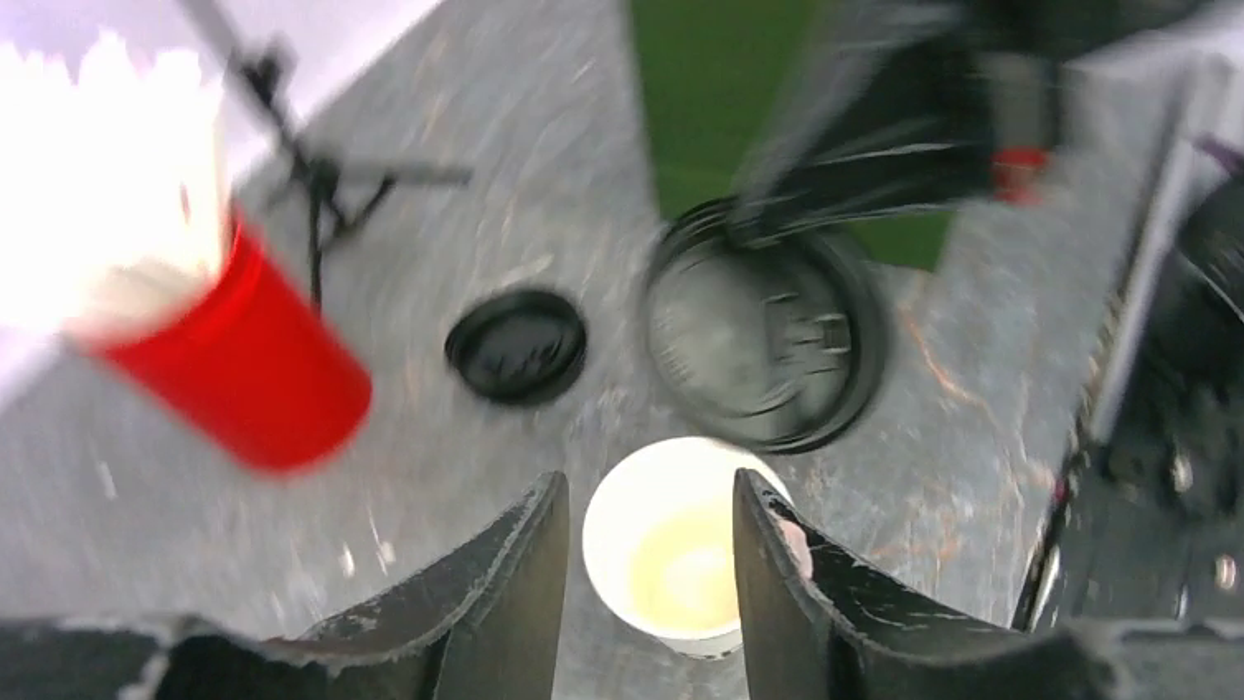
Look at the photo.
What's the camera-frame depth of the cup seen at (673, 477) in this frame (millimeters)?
329 millimeters.
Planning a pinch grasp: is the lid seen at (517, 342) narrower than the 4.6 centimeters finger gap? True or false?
False.
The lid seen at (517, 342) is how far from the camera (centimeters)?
47.8 centimeters.
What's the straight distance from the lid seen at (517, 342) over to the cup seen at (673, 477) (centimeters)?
19.5 centimeters.
